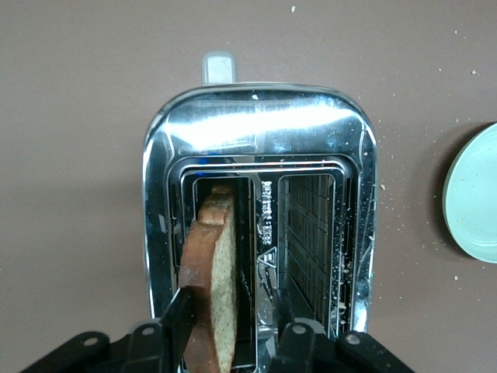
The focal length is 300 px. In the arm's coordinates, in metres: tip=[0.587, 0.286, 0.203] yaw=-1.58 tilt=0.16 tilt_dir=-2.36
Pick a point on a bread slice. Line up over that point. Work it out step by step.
Bread slice: at (211, 277)
Going straight down, the gripper lands at: (230, 292)
Error right in the image ≈ -0.009 m
Error up in the image ≈ 0.022 m
Image right, in the arm's axes = (cos(yaw), sin(yaw)) = (cos(-1.58), sin(-1.58)) = (-0.009, -1.000)
Image up, in the arm's axes = (-sin(yaw), cos(yaw)) = (1.000, -0.009)
Move = error right × image right + error up × image up = -0.009 × (-0.009, -1.000) + 0.022 × (1.000, -0.009) = (0.022, 0.009) m
New position = tip + move = (0.587, 0.286) + (0.022, 0.009) = (0.609, 0.295) m
Length of the move = √(0.022² + 0.009²) = 0.024 m
Lined up to begin with (within 0.02 m)? 0.024 ≥ 0.02, so no
